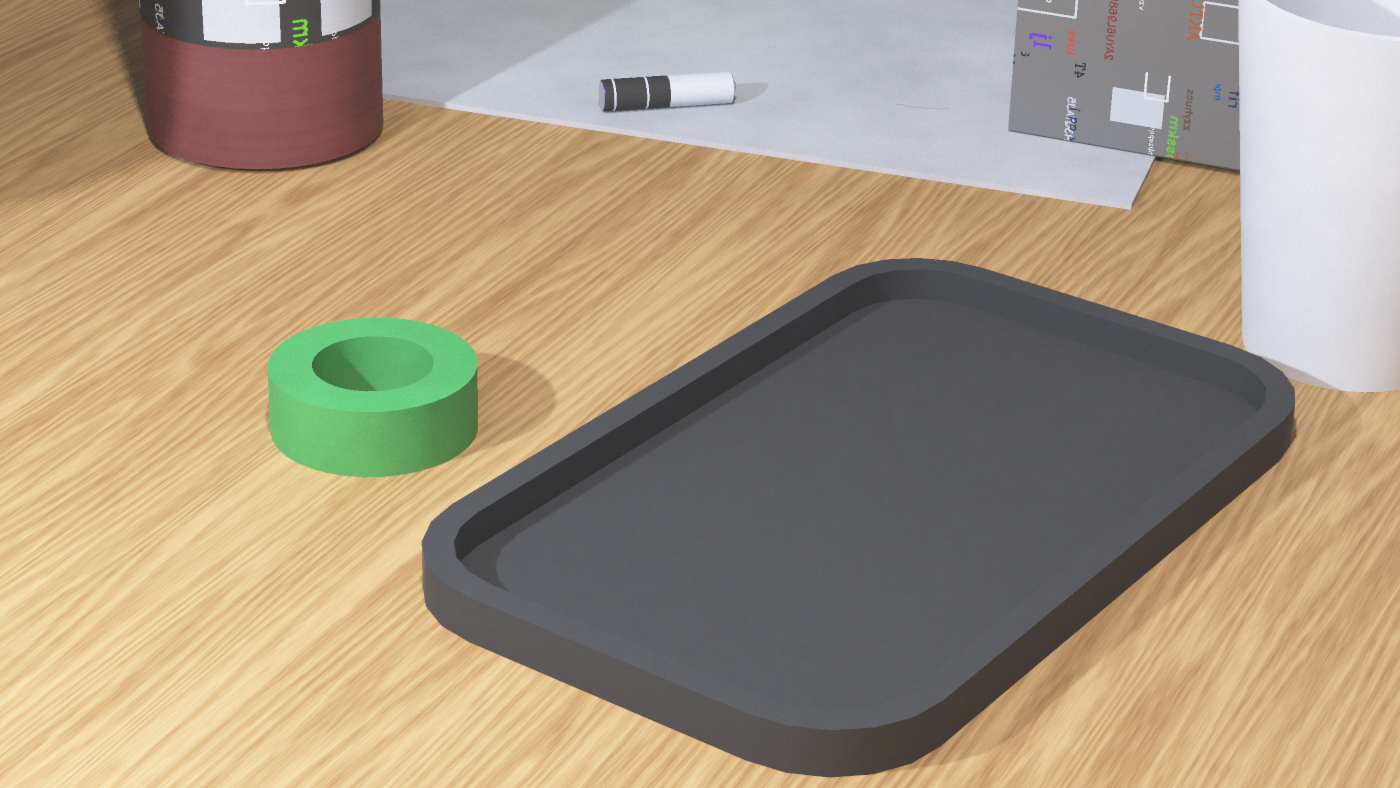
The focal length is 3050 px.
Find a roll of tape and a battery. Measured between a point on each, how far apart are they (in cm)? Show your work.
Roll of tape: pixel (373, 396), depth ≈ 78.6 cm
Battery: pixel (666, 91), depth ≈ 100.3 cm
Gap across the image ≈ 12.4 cm
Depth gap = 100.3 − 78.6 = 21.7 cm
Total distance = √(gap across the image² + depth gap²) = √(12.4² + 21.7²) = 25.0 cm
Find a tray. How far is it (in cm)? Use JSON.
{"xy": [858, 512], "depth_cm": 77.0}
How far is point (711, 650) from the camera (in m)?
0.711
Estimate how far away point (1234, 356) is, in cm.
83.3
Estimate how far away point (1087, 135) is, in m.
0.988
